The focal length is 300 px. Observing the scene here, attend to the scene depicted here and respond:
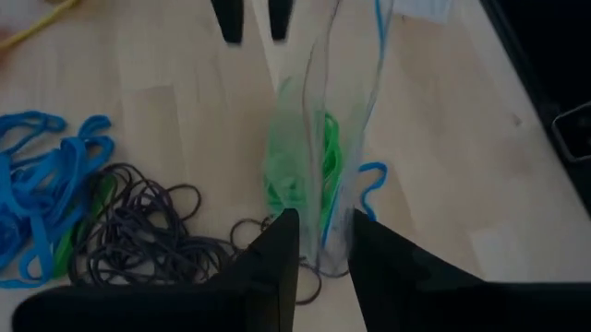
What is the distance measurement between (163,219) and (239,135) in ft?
0.294

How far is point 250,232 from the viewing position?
0.759ft

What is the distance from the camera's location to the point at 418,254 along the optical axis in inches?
2.73

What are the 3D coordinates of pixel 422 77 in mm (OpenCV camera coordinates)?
(121, -88, 289)

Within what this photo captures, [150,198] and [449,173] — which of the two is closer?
[150,198]

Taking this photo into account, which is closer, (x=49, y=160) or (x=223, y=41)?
(x=49, y=160)

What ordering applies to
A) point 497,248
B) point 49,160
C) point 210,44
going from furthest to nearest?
point 210,44 → point 497,248 → point 49,160

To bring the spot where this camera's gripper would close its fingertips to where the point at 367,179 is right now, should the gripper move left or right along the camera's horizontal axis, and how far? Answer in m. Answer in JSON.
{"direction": "right", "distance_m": 0.049}

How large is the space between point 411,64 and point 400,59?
1.2cm

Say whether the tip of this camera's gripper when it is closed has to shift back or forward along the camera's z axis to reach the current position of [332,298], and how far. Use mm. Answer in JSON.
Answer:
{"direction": "forward", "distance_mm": 114}

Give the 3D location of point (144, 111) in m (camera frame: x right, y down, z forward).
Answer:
(-0.130, -0.049, 0.252)

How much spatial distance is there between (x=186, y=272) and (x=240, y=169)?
87 mm

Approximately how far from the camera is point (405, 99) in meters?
0.280

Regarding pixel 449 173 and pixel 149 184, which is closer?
pixel 149 184

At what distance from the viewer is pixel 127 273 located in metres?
0.207

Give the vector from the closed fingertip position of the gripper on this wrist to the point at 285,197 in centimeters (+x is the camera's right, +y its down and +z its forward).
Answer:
(-1.9, 0.3, 11.4)

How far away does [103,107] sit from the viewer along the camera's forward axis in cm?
25.0

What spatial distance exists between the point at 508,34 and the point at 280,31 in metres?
0.328

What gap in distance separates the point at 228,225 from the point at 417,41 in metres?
0.256

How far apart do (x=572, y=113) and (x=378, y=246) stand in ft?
0.974

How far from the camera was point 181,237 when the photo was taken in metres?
0.215

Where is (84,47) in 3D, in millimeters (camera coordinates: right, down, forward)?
(-191, -108, 264)

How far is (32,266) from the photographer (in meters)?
0.202

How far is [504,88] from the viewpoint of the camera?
296mm

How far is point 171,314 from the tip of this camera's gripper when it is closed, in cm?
7.8

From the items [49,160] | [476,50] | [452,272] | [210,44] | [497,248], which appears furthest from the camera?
[476,50]

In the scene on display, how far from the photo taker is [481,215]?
0.833ft
